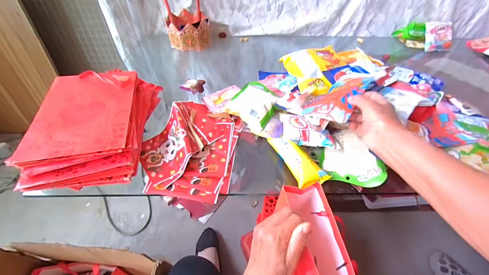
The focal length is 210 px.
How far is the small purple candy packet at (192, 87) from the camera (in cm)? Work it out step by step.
Edges: (179, 86), (203, 87)
Actual span: about 7.8 cm
Apparent span = sqrt((203 - 179)^2 + (87 - 86)^2) = 24 px
Distance from the camera = focal length * actual span / apparent span = 210 * 7.8 / 24 = 68.2 cm
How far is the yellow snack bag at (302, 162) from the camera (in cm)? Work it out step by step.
Edges: (267, 137), (315, 182)
Actual span: about 14.1 cm
Apparent span = sqrt((315 - 267)^2 + (182 - 137)^2) = 66 px
Distance from the camera = focal length * actual span / apparent span = 210 * 14.1 / 66 = 44.9 cm
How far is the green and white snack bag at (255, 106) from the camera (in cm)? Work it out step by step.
Edges: (237, 92), (271, 118)
Actual span: about 11.8 cm
Apparent span = sqrt((271 - 237)^2 + (118 - 92)^2) = 43 px
Distance from the camera = focal length * actual span / apparent span = 210 * 11.8 / 43 = 57.6 cm
